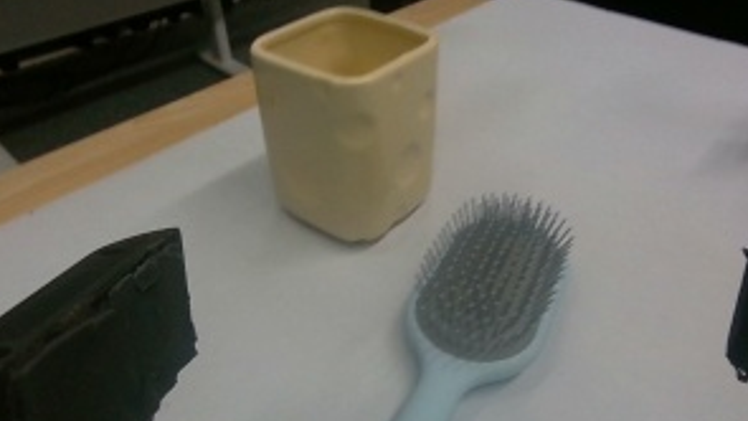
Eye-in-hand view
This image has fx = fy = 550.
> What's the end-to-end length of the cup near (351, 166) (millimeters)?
approx. 140 millimeters
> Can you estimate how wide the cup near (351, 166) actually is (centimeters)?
approx. 9.9 centimeters
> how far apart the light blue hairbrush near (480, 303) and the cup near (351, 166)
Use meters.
approx. 0.099 meters
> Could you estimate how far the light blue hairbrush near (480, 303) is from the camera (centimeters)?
approx. 26.5 centimeters
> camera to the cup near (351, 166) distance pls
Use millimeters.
approx. 293 millimeters
